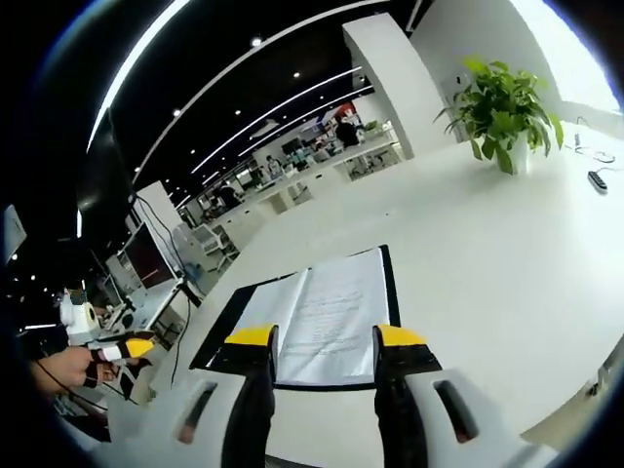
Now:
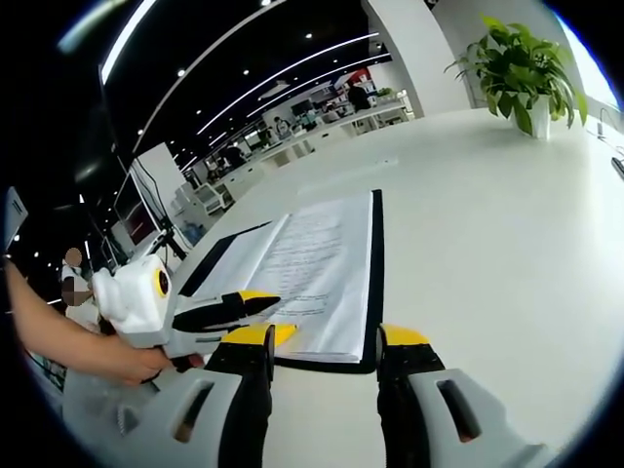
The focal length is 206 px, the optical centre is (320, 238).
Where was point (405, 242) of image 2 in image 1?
[411, 290]
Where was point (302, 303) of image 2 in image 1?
[339, 344]
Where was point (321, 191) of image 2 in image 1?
[332, 244]
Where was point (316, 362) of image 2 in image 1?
[360, 383]
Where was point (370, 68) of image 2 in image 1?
[354, 102]
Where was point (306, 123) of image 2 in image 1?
[297, 161]
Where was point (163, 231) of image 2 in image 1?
[180, 280]
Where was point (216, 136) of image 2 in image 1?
[209, 174]
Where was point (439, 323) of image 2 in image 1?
[441, 345]
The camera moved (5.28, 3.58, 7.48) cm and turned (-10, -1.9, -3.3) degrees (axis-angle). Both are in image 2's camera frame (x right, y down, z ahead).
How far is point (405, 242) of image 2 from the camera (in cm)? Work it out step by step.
Same point in image 1: (411, 290)
Lens distortion: too large to triangulate
Depth by eye ≈ 23.8 cm
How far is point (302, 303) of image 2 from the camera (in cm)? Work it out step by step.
Same point in image 1: (339, 344)
Lens distortion: too large to triangulate
Depth by eye ≈ 21.6 cm
